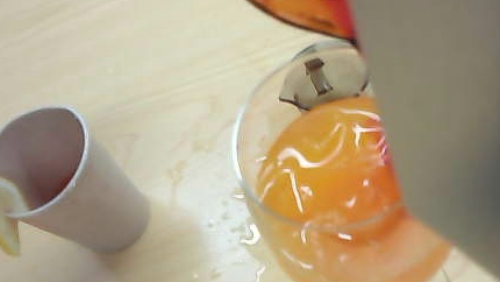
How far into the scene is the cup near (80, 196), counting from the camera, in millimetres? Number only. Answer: 314
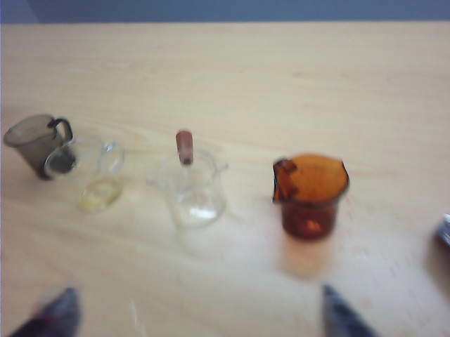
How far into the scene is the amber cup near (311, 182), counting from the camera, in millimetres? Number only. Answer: 274
